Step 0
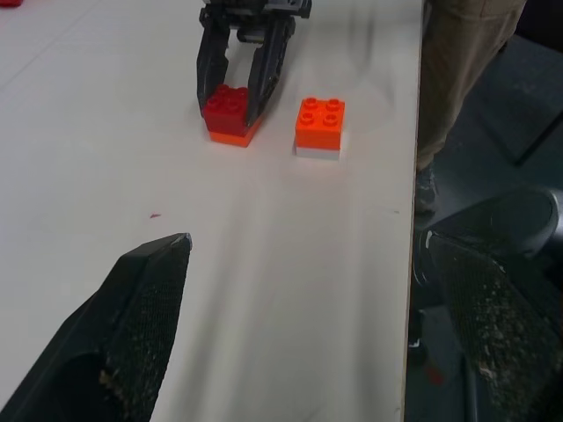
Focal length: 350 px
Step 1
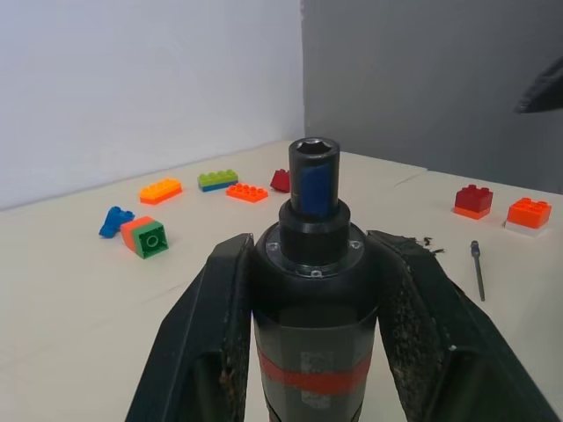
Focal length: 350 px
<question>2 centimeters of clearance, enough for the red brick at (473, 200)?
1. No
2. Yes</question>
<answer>1</answer>
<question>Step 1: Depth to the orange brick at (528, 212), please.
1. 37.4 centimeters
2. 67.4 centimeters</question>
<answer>1</answer>
